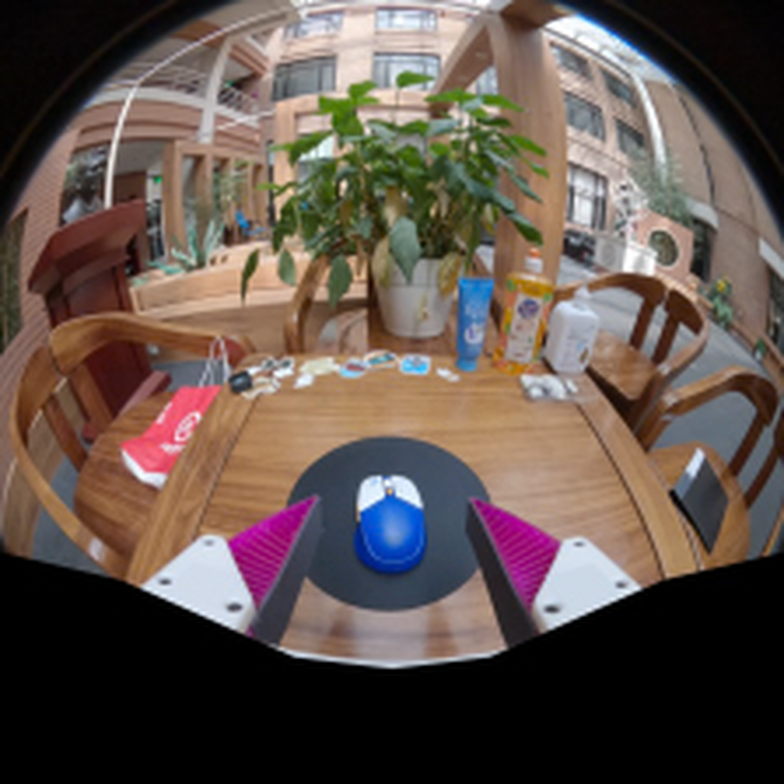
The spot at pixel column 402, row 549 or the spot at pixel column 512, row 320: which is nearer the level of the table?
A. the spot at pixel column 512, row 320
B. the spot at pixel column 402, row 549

B.

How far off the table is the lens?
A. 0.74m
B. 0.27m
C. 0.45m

B.

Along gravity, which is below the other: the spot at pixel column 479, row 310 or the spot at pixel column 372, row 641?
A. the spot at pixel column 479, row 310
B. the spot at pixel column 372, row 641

B.

